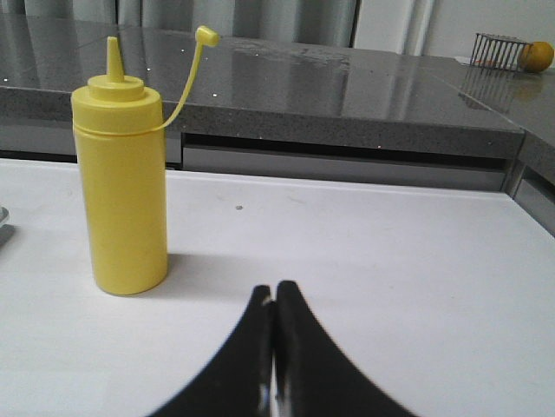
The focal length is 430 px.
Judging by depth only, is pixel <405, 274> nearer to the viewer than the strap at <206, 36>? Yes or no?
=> No
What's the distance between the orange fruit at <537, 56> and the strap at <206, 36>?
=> About 997 millimeters
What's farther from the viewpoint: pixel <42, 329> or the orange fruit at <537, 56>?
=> The orange fruit at <537, 56>
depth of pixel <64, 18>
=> About 1083 millimeters
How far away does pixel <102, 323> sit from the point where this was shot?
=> About 333 millimeters
